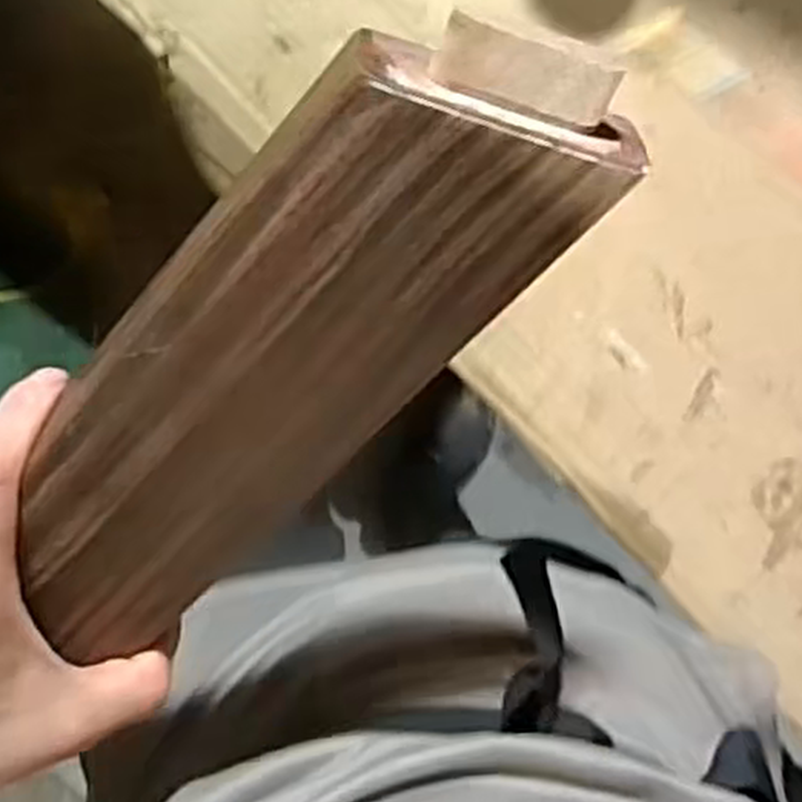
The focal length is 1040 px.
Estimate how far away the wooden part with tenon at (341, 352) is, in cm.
31.8
